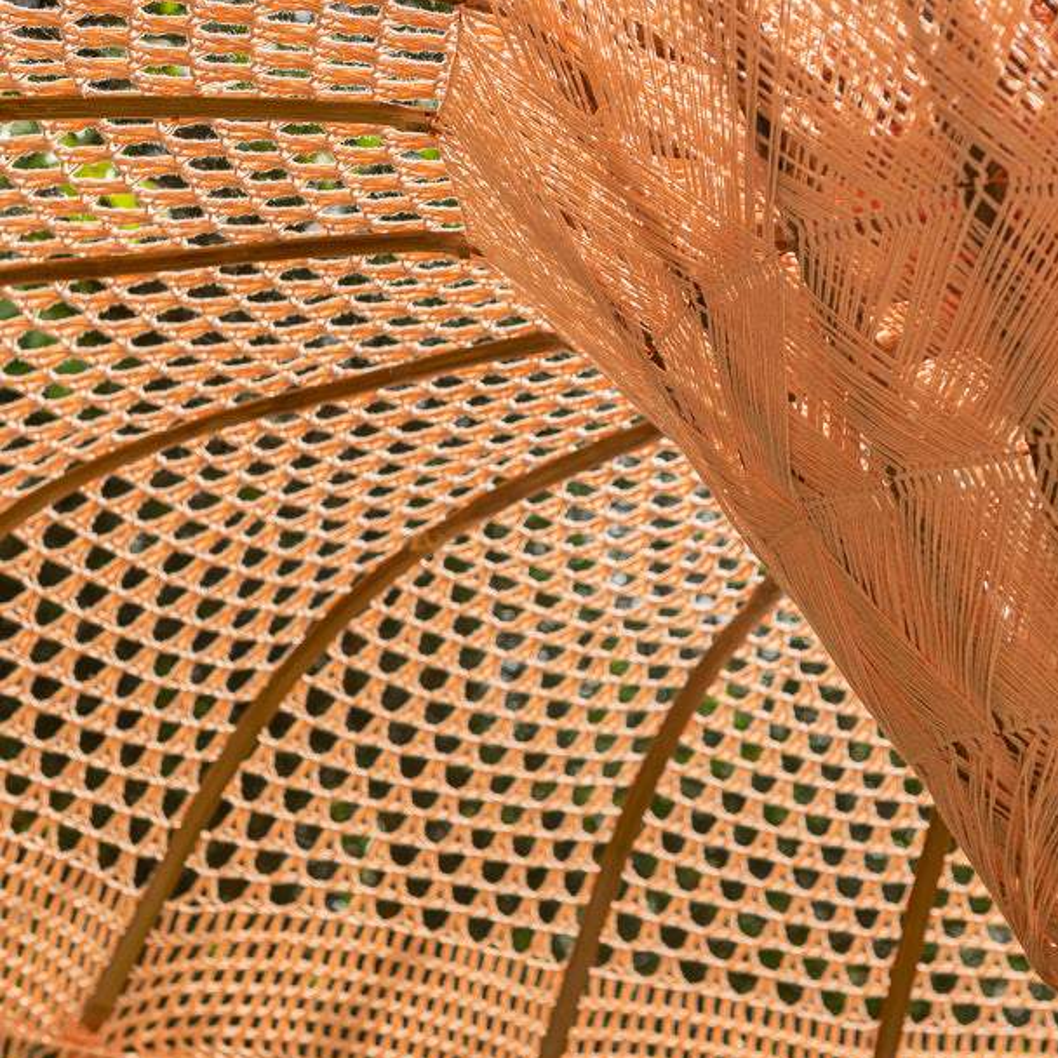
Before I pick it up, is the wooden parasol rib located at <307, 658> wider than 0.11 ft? No.
